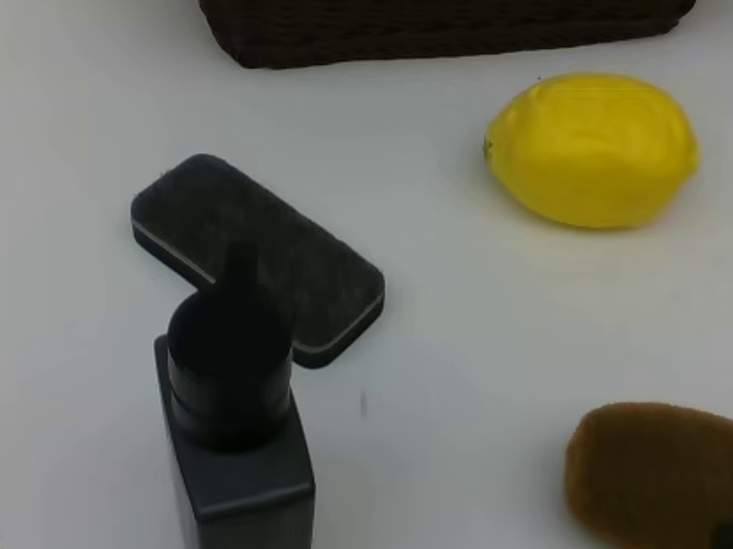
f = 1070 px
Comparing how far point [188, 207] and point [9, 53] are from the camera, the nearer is point [188, 207].
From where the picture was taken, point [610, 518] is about 382 mm away.
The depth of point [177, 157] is 506 mm.
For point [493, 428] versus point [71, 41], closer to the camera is point [493, 428].
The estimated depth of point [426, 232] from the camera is 488 mm.
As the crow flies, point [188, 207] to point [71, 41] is 142 mm.
